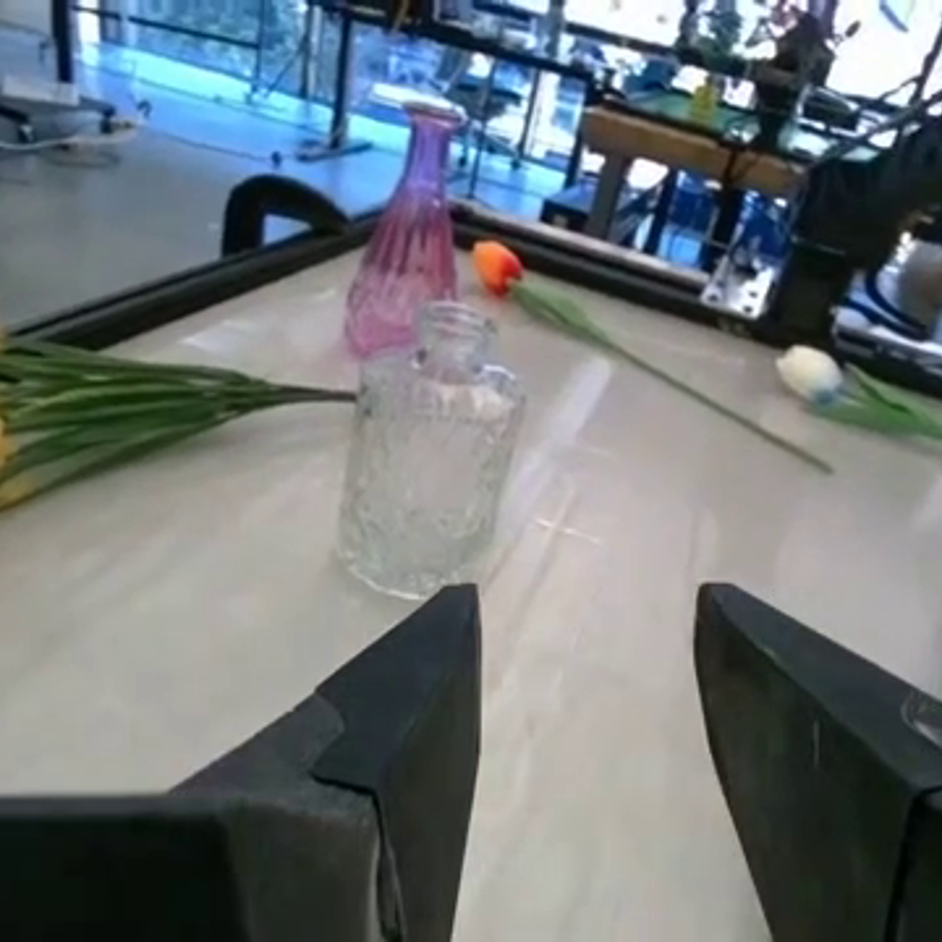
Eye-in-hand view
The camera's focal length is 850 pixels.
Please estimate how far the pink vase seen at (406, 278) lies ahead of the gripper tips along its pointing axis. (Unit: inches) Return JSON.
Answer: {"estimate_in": 16.4}
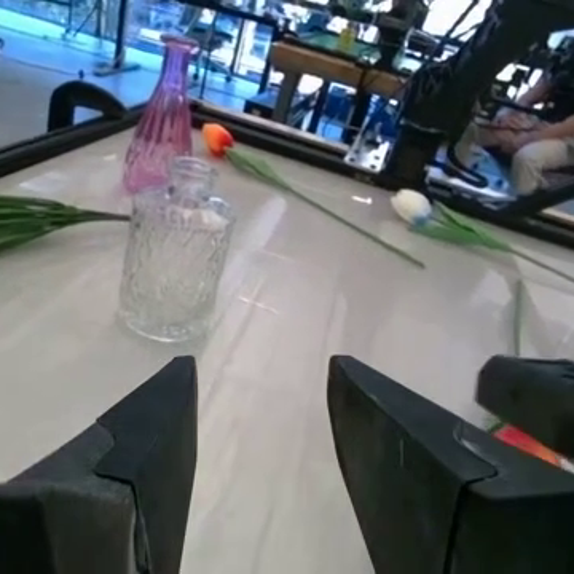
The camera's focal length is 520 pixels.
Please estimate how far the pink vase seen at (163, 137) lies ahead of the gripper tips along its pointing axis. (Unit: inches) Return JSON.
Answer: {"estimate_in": 16.3}
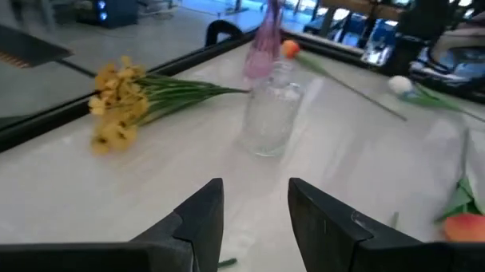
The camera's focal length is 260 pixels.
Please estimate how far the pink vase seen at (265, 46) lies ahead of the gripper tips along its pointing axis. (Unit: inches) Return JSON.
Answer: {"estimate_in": 16.1}
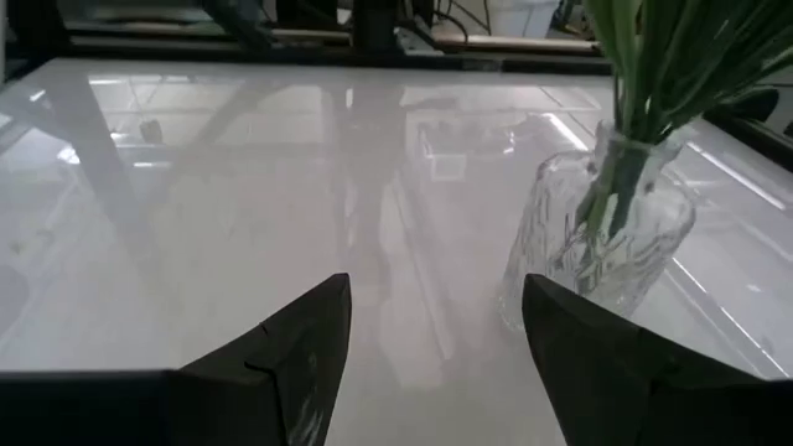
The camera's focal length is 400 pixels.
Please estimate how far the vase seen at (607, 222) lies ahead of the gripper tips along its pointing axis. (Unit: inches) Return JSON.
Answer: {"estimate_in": 1.8}
